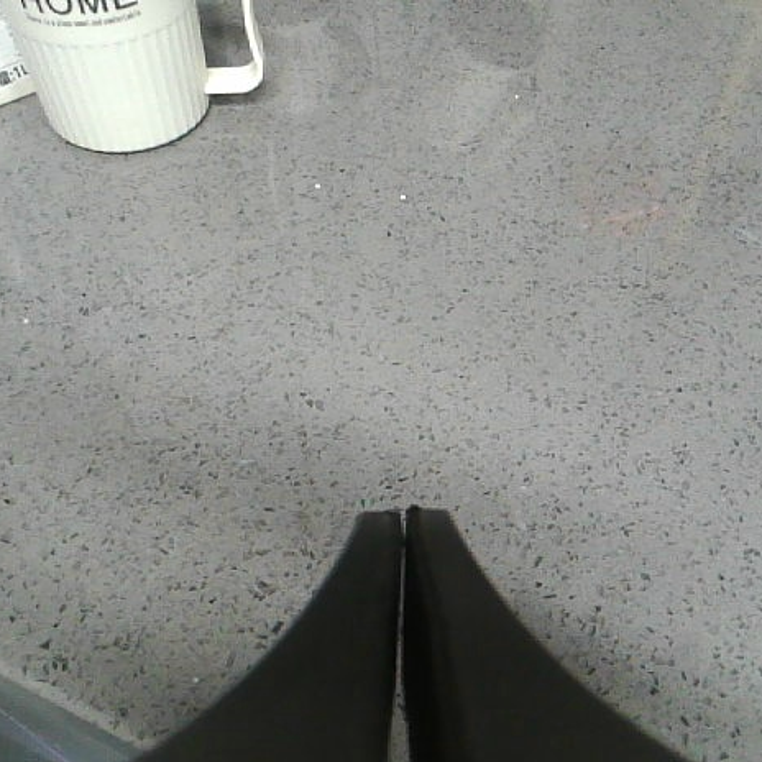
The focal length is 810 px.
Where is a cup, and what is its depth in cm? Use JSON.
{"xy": [122, 81], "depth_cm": 35.2}
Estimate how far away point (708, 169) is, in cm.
37.5
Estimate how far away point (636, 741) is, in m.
0.06
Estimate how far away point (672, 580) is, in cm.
24.9
